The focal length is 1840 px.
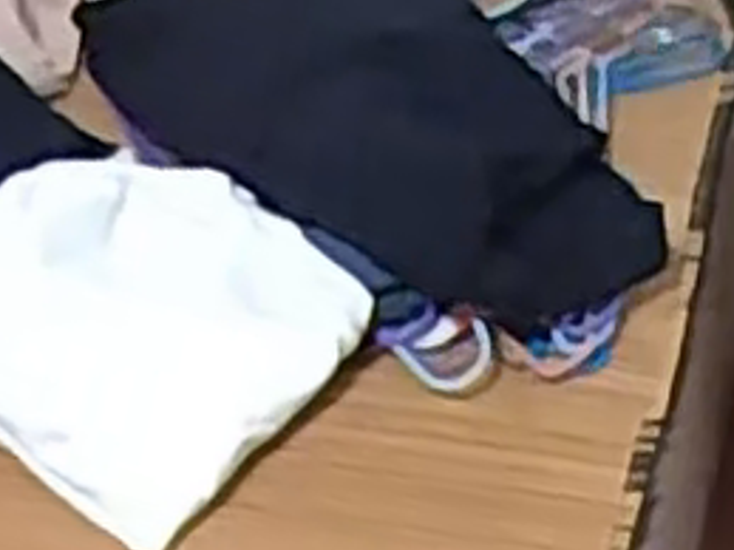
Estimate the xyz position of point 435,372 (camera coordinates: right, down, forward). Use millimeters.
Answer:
(35, 50, 946)

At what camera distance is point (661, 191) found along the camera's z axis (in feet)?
4.664

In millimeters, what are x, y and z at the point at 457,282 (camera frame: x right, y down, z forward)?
(46, 4, 938)

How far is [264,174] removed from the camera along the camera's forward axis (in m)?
0.981

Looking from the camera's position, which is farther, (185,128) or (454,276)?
(185,128)

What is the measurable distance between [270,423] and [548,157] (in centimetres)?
19.8

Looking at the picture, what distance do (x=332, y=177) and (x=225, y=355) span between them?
11.1cm

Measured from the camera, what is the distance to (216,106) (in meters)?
1.021

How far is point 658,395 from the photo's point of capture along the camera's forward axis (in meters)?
0.925

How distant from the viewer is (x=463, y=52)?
0.994 metres

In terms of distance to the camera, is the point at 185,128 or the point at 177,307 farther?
the point at 185,128

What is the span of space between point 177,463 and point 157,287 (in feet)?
0.320

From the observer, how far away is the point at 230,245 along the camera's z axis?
0.952 meters

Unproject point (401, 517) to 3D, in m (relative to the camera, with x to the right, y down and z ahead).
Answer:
(0.016, 0.114, 0.875)

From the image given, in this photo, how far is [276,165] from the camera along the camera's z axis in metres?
0.979

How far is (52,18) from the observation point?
1182mm

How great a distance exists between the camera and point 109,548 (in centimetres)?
88.6

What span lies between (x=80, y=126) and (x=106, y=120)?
2.2cm

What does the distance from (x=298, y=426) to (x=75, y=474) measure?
11.0cm

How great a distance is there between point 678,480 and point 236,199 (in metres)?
0.270
